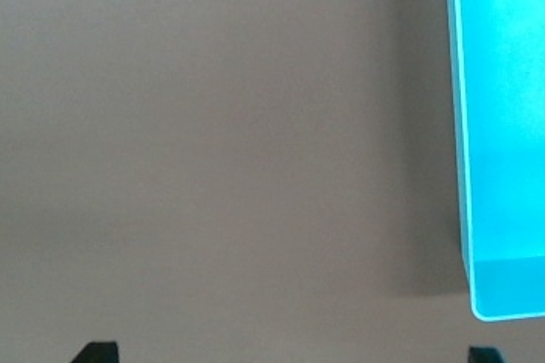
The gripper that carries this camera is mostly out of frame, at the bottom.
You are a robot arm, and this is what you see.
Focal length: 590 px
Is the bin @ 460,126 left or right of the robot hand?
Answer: right
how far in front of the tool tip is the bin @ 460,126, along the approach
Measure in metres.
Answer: around 0.367 metres
